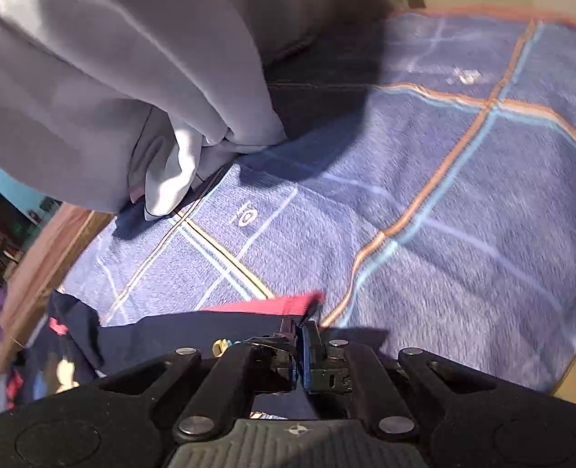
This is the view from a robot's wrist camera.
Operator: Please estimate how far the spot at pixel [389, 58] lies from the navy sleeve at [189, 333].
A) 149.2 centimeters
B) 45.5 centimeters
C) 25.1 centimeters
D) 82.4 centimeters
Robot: B
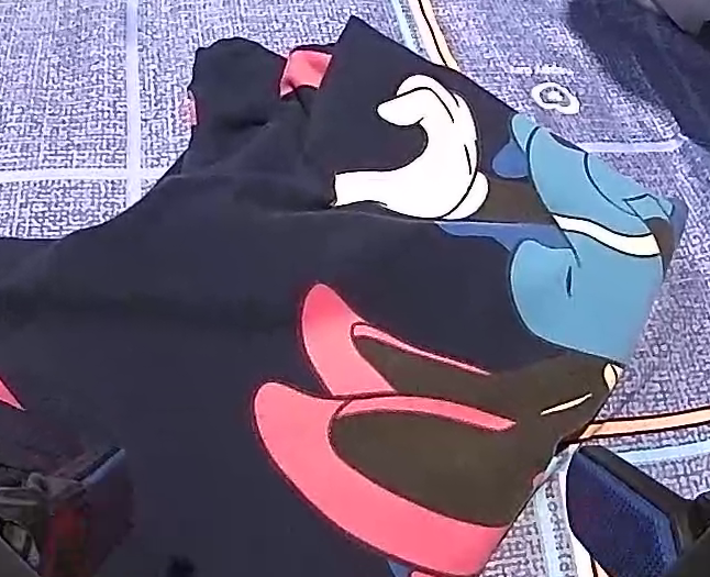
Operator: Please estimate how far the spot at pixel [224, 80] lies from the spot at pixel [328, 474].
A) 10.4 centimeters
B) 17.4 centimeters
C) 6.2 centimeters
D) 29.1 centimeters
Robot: B
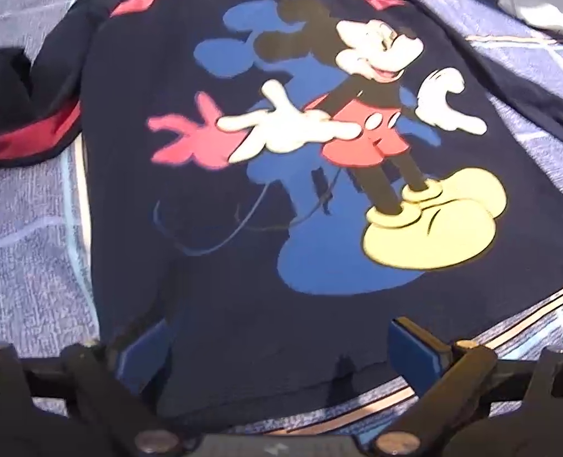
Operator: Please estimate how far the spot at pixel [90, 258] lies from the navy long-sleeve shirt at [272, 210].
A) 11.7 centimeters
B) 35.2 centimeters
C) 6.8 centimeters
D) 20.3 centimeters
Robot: A
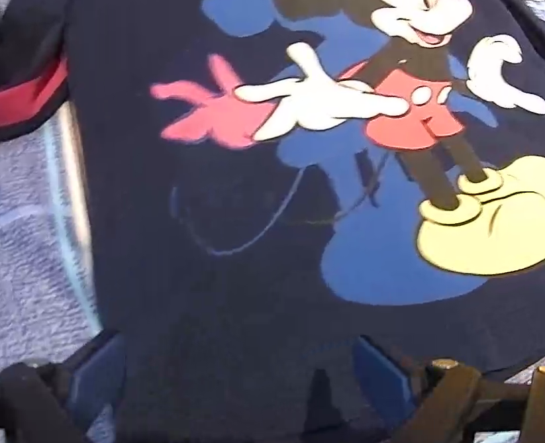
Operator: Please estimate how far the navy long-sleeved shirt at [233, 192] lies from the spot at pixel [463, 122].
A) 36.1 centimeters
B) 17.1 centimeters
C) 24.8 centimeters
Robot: B
